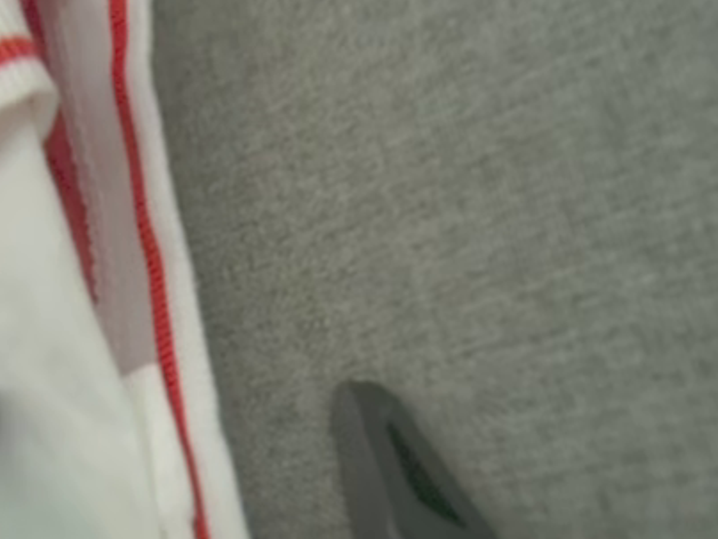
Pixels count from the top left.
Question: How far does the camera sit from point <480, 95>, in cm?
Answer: 9.5 centimetres

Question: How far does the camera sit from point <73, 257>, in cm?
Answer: 9.6 centimetres

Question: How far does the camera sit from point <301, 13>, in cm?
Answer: 10.5 centimetres

